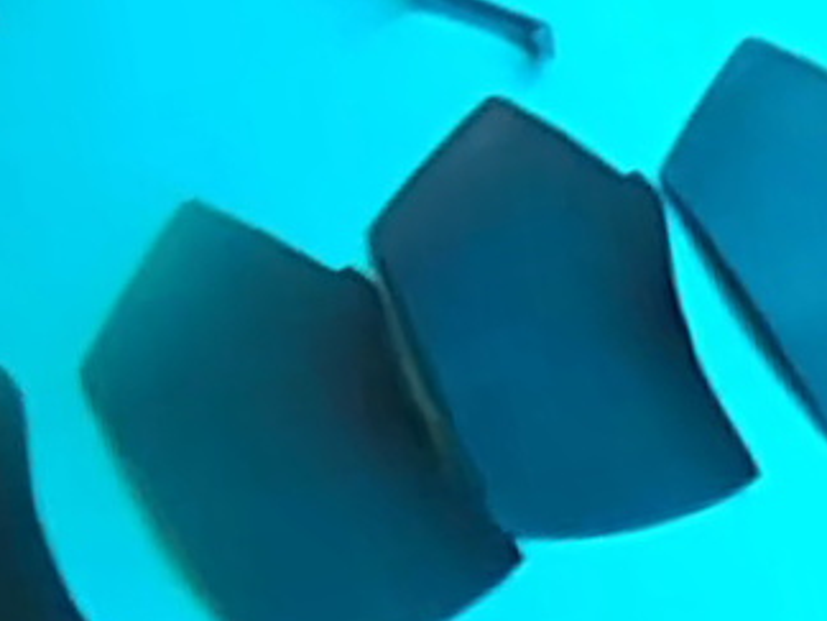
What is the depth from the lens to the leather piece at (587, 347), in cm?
51.3
